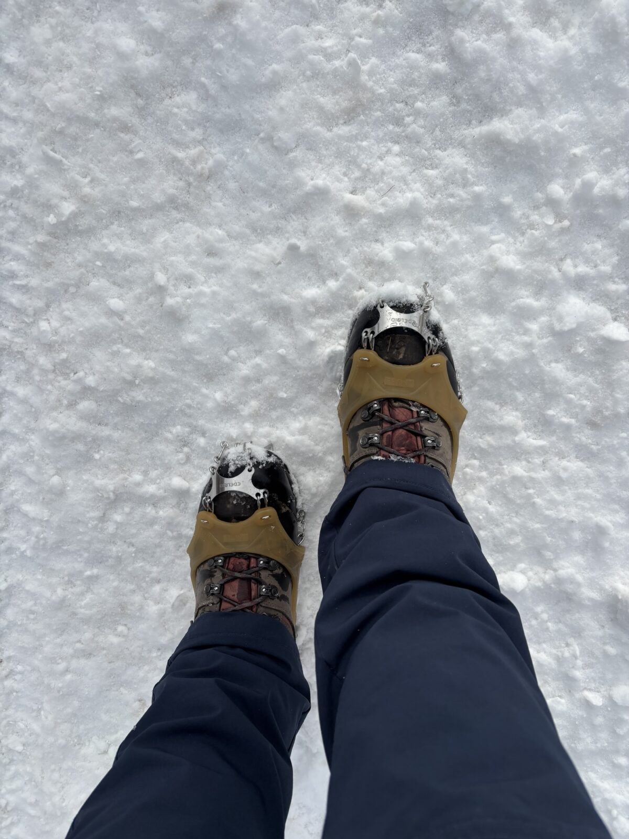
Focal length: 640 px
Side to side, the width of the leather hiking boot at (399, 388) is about 0.113 metres.
